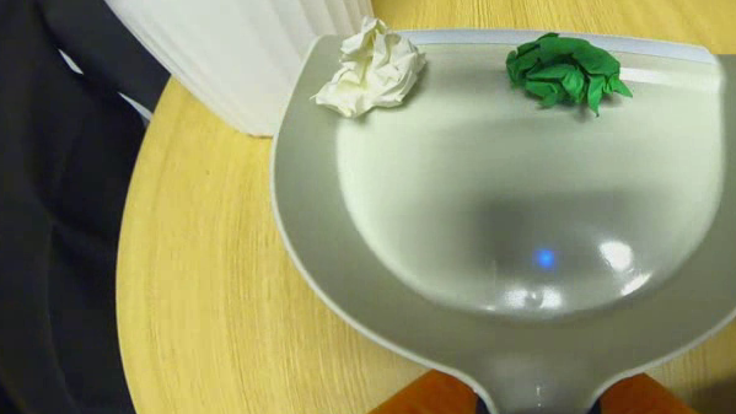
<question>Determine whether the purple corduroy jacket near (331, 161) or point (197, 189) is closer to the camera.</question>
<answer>Not in view</answer>
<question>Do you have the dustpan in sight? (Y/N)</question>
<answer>Y</answer>
